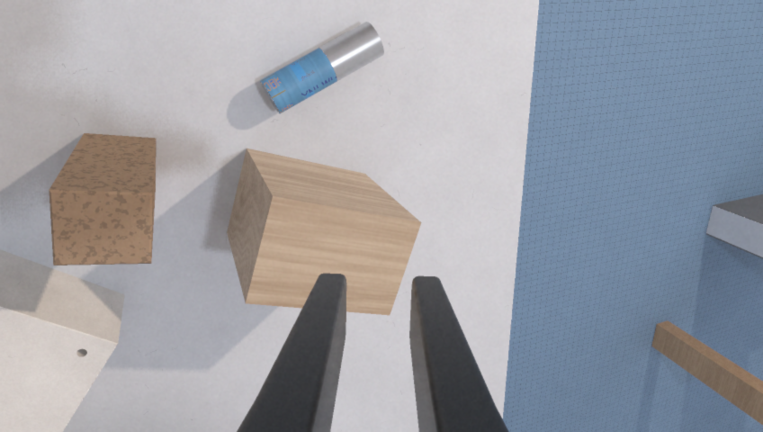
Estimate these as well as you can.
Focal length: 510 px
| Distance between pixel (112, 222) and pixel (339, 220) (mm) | 97 |
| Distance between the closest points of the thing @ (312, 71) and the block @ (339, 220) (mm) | 26 |
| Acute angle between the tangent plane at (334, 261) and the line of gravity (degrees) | 90 |
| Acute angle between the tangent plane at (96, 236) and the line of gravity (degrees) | 90 |
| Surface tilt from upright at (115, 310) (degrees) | 0 |
